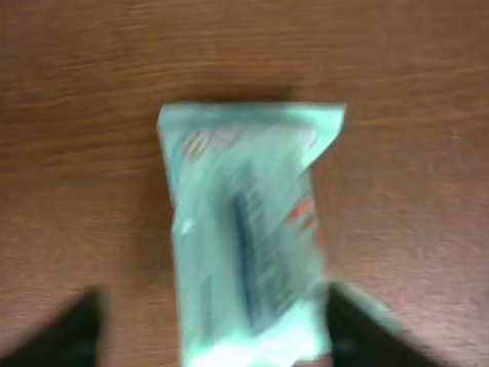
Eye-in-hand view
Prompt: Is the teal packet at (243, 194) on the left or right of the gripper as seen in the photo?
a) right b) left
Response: a

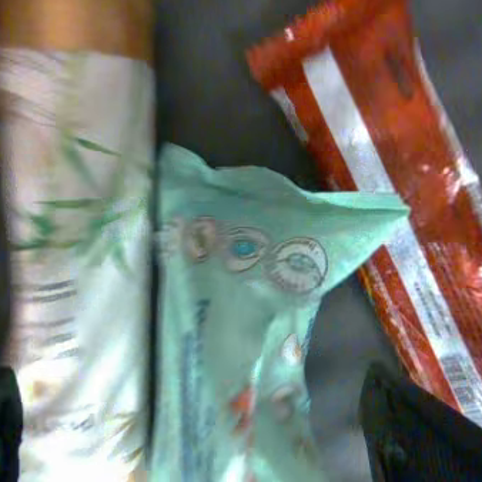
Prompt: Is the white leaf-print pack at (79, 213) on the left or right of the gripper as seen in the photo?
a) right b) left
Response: b

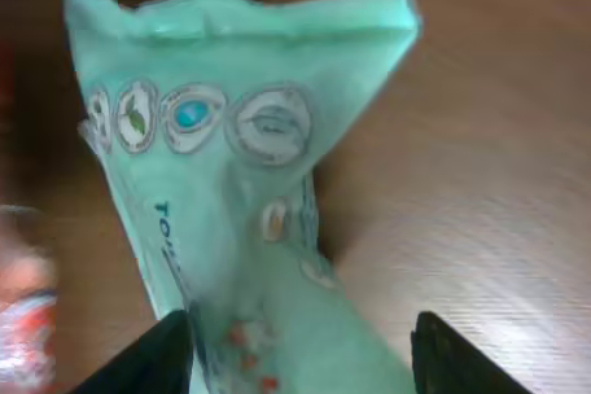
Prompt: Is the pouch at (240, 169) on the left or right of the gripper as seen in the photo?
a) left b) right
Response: a

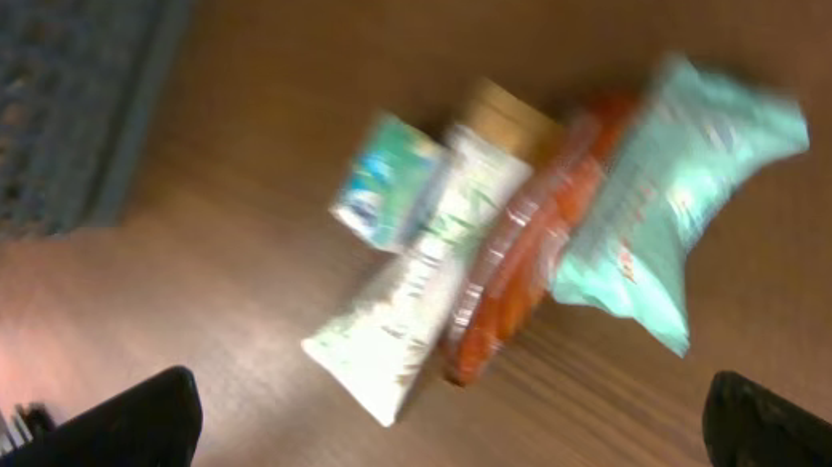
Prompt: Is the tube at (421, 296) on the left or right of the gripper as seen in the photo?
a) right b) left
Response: b

